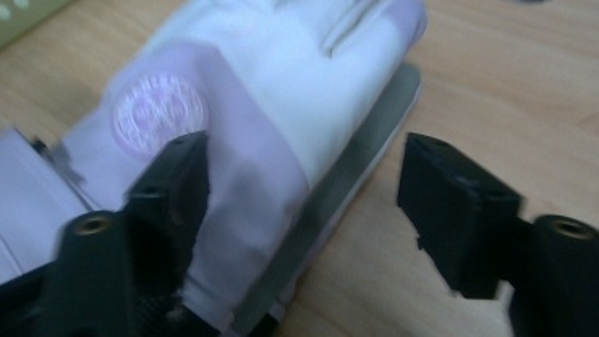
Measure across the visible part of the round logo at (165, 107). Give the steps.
Physical size ≈ 2.4 cm
Edge pixels: (115, 134), (197, 91)
Size in the image = sqrt((197 - 115)^2 + (134 - 91)^2) = 93 px
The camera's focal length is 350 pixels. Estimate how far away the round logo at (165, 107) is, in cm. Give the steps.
Depth = focal length * physical size / size in the image = 350 * 2.4 / 93 = 9.0 cm
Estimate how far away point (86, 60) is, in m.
0.24
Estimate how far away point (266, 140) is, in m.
0.10
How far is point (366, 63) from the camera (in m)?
0.11
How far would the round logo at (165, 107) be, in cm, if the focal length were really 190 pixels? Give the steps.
Depth = focal length * physical size / size in the image = 190 * 2.4 / 93 = 4.9 cm
